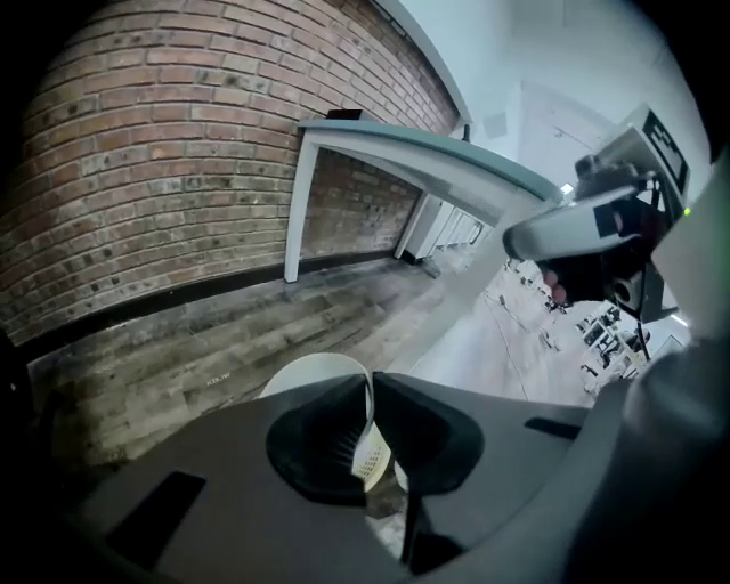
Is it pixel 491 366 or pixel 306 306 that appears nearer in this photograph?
pixel 306 306

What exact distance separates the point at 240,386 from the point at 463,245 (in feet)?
15.546

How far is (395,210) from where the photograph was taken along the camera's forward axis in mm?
1270

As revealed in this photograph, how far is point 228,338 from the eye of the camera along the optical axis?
540mm

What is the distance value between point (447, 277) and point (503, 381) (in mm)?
1218

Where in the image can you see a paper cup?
[310,373]

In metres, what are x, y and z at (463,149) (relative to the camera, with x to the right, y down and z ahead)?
(0.165, -0.240, 0.226)

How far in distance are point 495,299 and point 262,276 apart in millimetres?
2440

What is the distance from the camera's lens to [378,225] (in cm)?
124.6

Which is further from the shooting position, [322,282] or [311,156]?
[322,282]

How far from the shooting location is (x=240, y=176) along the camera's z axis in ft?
1.533

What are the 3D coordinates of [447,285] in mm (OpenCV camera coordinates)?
(812, -34, 1662)

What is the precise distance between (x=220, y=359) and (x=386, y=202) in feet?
4.152

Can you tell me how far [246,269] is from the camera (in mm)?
719

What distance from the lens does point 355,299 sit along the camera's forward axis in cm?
99.3

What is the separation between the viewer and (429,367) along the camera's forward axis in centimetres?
80.8

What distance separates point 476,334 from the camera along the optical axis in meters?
1.168

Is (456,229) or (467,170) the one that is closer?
(467,170)
